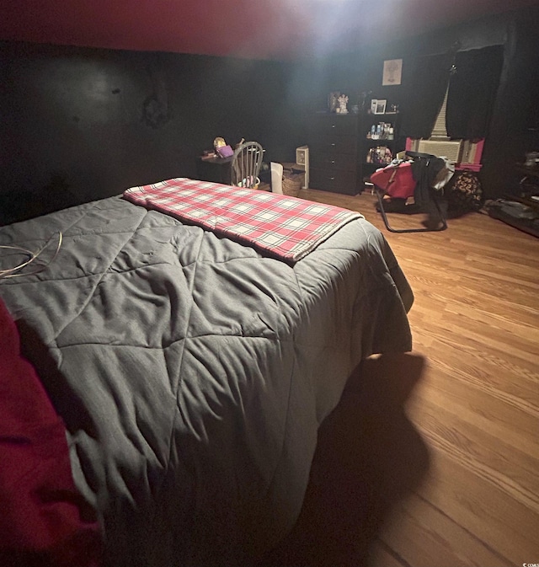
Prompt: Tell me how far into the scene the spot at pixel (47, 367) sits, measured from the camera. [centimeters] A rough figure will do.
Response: 148 cm

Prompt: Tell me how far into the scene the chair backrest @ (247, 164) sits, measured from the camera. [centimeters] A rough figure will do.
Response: 432 cm

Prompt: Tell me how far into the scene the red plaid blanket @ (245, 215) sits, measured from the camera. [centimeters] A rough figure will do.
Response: 231 cm

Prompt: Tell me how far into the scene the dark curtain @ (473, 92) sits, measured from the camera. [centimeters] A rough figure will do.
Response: 434 cm

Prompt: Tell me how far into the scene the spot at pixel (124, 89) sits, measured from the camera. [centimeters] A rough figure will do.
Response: 390 cm

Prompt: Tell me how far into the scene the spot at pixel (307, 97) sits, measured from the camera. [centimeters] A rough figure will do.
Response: 581 cm

